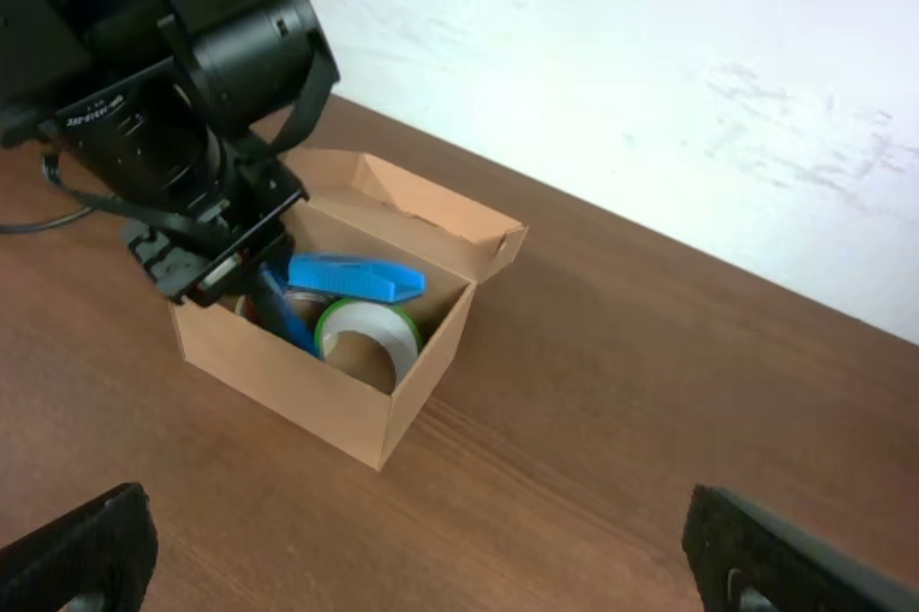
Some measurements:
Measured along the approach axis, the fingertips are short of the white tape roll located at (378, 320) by 342mm.
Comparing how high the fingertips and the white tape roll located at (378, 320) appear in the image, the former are lower.
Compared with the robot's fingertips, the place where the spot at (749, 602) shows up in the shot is lower.
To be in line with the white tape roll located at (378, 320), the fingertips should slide 40mm to the left.
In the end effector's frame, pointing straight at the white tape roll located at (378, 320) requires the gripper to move down.
